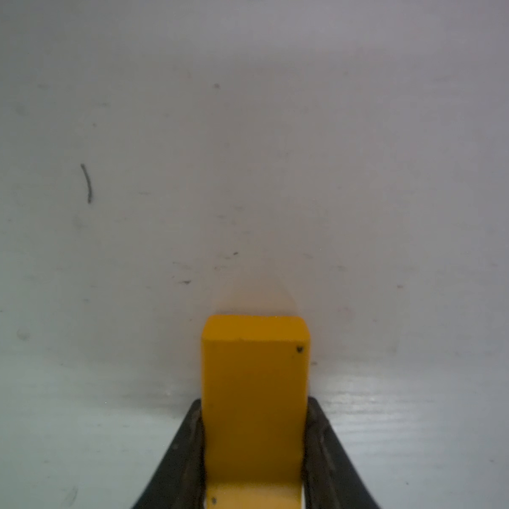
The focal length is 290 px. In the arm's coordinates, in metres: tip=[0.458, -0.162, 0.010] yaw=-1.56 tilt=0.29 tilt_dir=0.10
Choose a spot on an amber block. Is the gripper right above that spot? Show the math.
Amber block: pixel (255, 373)
Spot straight below the gripper: (257, 412)
Offset right in the picture ≈ 0.000 m
Offset up in the picture ≈ 0.023 m
Picture right, in the arm's axes = (cos(yaw), sin(yaw)) = (cos(-1.56), sin(-1.56)) = (0.011, -1.000)
Picture up, in the arm's axes = (-sin(yaw), cos(yaw)) = (1.000, 0.011)
Move = offset right * picture right + offset up * picture up = 0.000 * (0.011, -1.000) + 0.023 * (1.000, 0.011) = (0.023, 0.000) m
Target = tip + move = (0.458, -0.162) + (0.023, 0.000) = (0.481, -0.162) m
Length of the move = sqrt(0.023^2 + 0.000^2) = 0.023 m
Lined up (within 0.02 m)? 0.023 >= 0.02, so no
